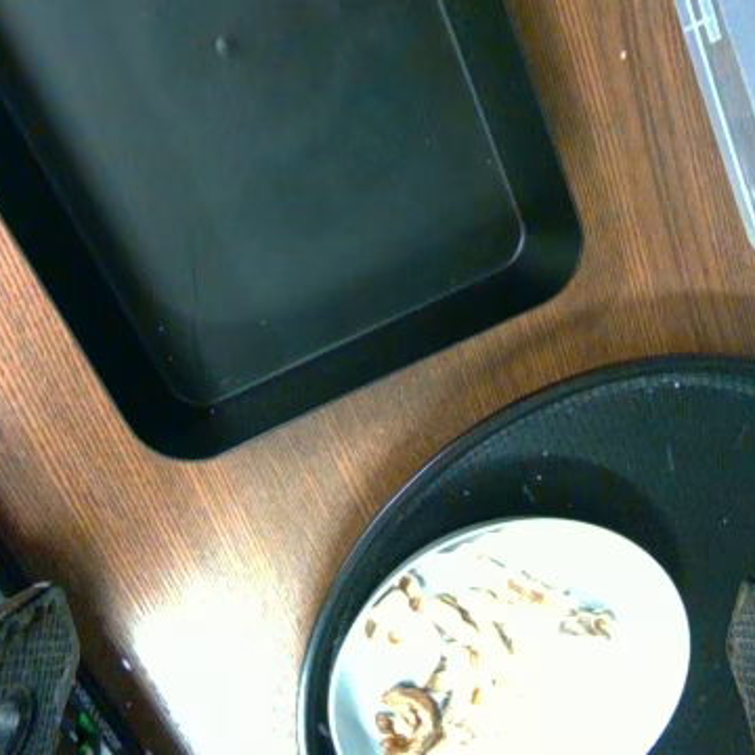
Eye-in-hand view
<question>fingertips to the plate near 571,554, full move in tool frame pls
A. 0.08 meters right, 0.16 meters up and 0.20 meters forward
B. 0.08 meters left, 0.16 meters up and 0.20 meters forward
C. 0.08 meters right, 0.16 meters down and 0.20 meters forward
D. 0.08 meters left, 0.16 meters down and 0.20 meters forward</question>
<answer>C</answer>
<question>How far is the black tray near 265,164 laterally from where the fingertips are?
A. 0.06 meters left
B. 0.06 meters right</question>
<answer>A</answer>
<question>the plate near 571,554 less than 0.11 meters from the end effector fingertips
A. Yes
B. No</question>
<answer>B</answer>
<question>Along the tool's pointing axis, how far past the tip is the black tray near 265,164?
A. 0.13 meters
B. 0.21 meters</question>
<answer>B</answer>
